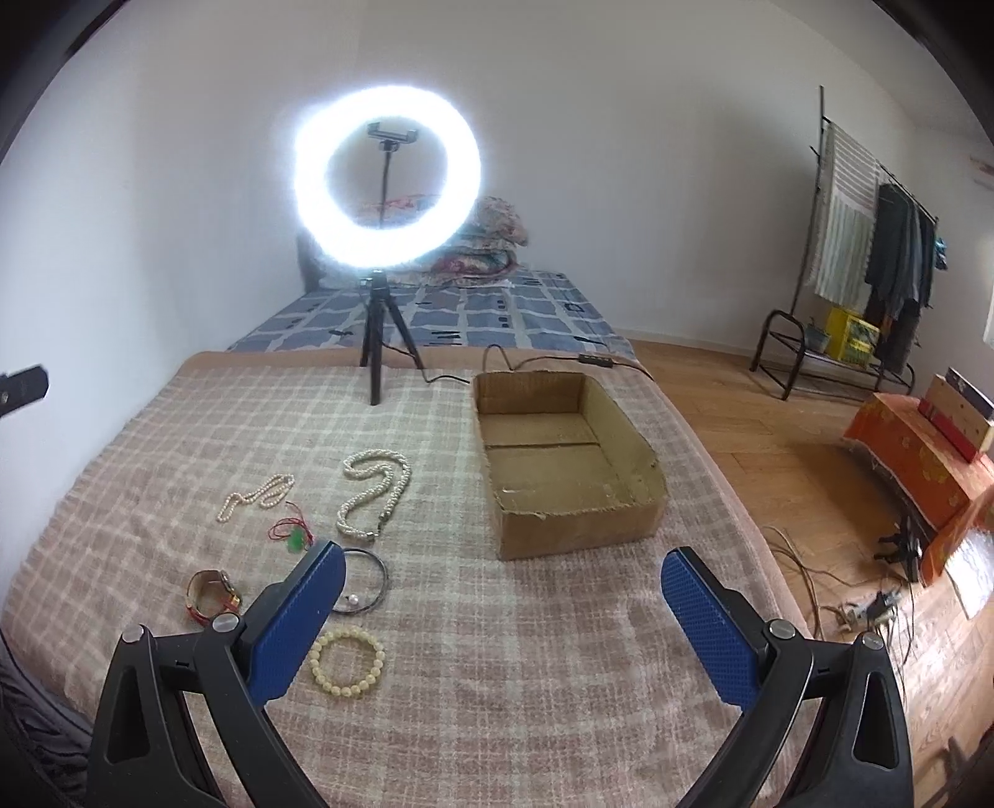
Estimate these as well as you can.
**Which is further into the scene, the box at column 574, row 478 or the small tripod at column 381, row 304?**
The small tripod.

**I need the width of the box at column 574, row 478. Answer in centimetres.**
Roughly 18.7 cm.

